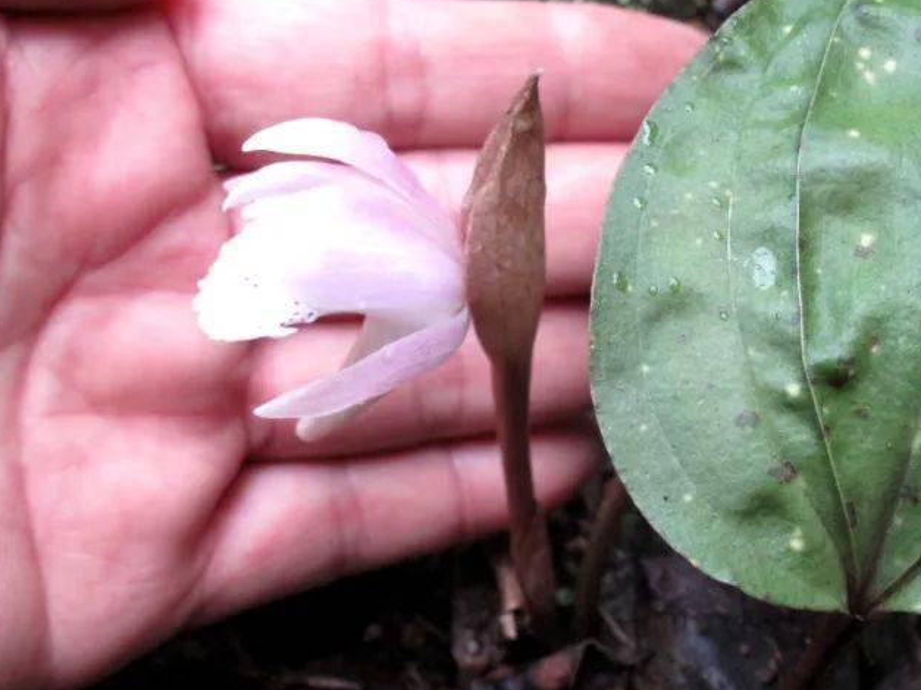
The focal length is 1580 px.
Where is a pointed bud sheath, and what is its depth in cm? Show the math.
Position in the image: (511, 316)
Edge pixels: (522, 88), (536, 626)
Size in pixels = √((536 - 522)² + (626 - 88)²) = 538 px
Actual size ≈ 7.8 cm
Depth = focal length × actual size / size in pixels = 1580 × 7.8 / 538 = 22.9 cm
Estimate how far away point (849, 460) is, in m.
0.212
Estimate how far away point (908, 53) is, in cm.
21.7
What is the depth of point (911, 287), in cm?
21.0
